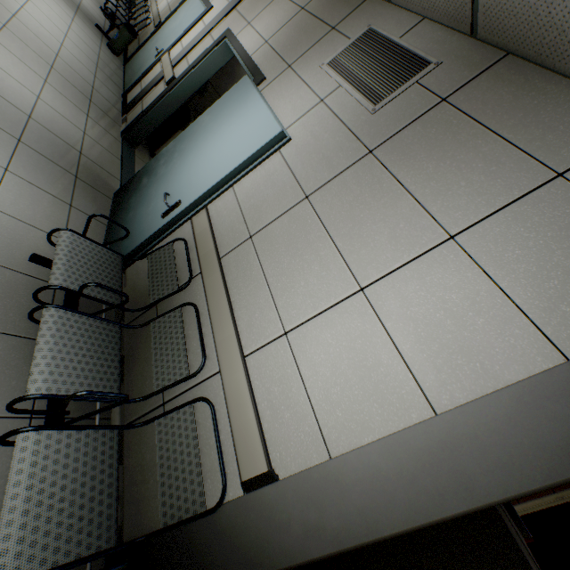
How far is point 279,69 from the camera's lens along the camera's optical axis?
9.22 feet

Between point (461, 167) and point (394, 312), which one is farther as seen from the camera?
point (461, 167)

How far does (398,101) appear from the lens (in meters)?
1.87

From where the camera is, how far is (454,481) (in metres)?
1.01

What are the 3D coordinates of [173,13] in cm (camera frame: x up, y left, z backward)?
(550, 227, -578)

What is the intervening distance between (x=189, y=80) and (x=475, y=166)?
4168 mm

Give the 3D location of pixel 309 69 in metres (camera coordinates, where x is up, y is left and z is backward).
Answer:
(1.93, -0.22, -2.55)

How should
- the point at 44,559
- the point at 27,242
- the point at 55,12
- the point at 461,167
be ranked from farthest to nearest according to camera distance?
the point at 55,12, the point at 27,242, the point at 461,167, the point at 44,559

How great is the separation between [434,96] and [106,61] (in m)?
6.52

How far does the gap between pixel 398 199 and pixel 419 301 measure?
0.62m

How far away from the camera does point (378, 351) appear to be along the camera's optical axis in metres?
1.33

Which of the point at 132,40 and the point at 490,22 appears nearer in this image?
the point at 490,22

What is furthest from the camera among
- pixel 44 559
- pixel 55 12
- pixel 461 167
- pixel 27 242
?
pixel 55 12

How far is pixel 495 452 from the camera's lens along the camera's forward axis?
98cm

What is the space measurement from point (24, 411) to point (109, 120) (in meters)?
4.49

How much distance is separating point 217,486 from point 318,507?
57 cm

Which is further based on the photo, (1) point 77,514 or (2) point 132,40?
(2) point 132,40

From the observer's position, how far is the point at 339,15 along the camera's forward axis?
8.68 ft

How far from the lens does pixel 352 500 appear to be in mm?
1134

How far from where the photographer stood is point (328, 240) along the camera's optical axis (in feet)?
5.65

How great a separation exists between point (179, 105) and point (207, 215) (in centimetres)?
295

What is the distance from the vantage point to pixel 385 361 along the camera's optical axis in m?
1.30

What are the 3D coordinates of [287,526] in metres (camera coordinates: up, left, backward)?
(-1.03, -0.01, -1.21)
